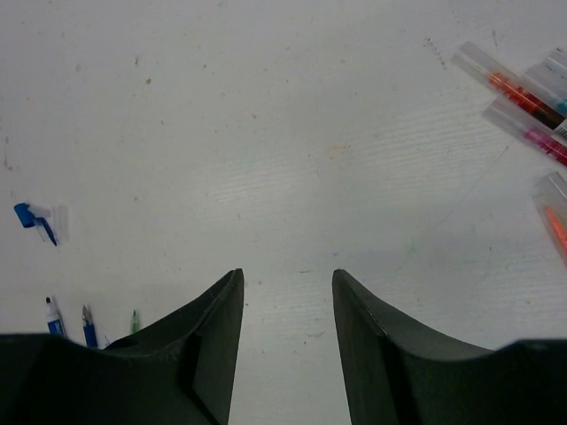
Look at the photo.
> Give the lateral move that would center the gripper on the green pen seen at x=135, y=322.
18 cm to the left, roughly.
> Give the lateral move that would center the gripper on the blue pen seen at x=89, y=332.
24 cm to the left, roughly.
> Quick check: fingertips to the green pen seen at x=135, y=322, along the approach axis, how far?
8 cm more.
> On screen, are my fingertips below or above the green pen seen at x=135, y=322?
The fingertips appear above the green pen seen at x=135, y=322 in the photo.
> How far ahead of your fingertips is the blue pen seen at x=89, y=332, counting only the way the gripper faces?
About 8 cm along the axis.
